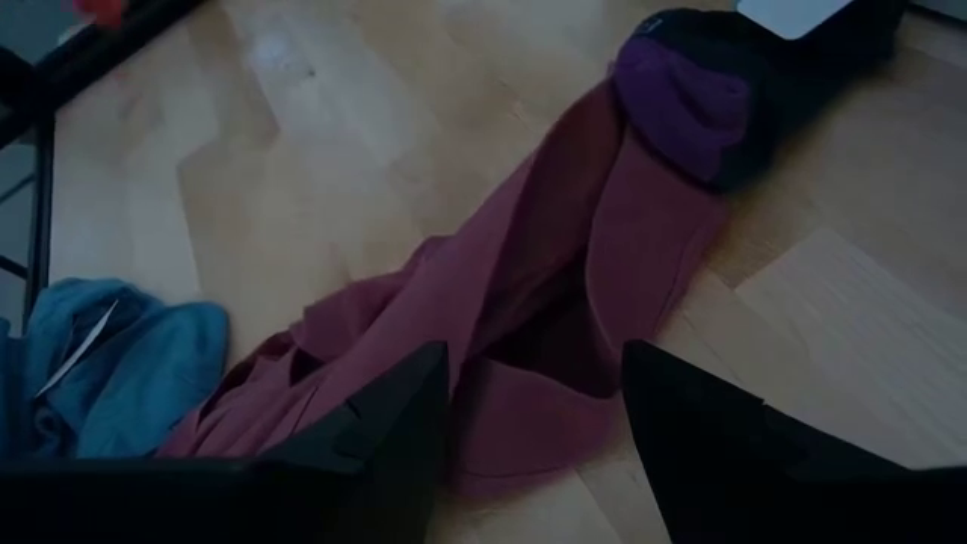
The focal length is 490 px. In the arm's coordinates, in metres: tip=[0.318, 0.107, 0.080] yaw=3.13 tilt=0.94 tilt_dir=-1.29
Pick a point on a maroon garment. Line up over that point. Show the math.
Maroon garment: pixel (555, 278)
Going straight down, the gripper lands at: (593, 424)
Gap right in the picture ≈ -0.006 m
Gap up in the picture ≈ 0.048 m
Picture right, in the arm's axes = (cos(yaw), sin(yaw)) = (cos(3.13), sin(3.13)) = (-1.000, 0.012)
Picture up, in the arm's axes = (-sin(yaw), cos(yaw)) = (-0.012, -1.000)
Move = gap right * picture right + gap up * picture up = -0.006 * (-1.000, 0.012) + 0.048 * (-0.012, -1.000) = (0.005, -0.048) m
Target = tip + move = (0.318, 0.107) + (0.005, -0.048) = (0.323, 0.059) m
Distance to move = sqrt(0.005^2 + (-0.048)^2) = 0.048 m
Lined up to begin with (within 0.02 m)? 0.048 >= 0.02, so no
